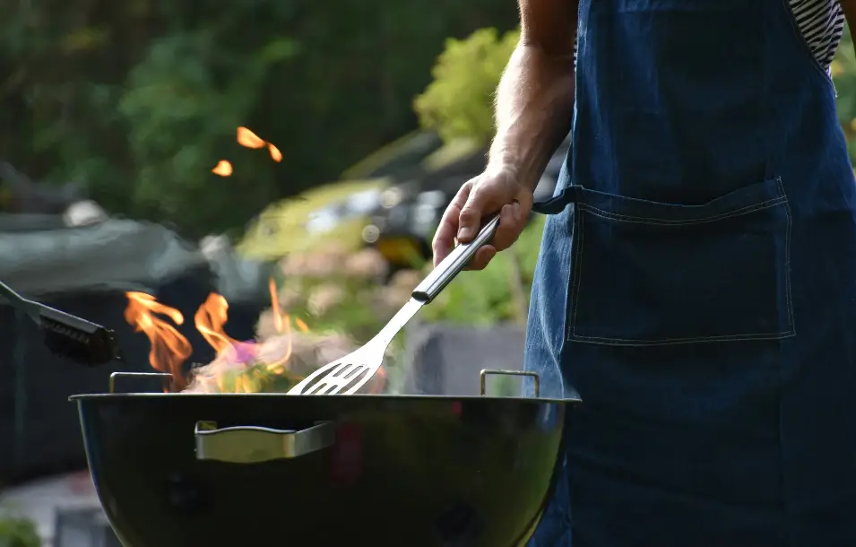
- Report the longest visible dimension of the apron pocket. (Unit: metres) Return JSON.
- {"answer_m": 0.29}
- Depth of the metal spatula from the viewer? (Unit: metres) Return JSON.
- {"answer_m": 2.29}
- I'm wondering how far the metal spatula located at <376, 346> is from the apron pocket located at <680, 268>. (Unit: metres) Return JSON.
- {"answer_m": 0.44}
- I want to know how far the apron pocket is from the camera. (Unit: metres) Return JSON.
- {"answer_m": 2.45}
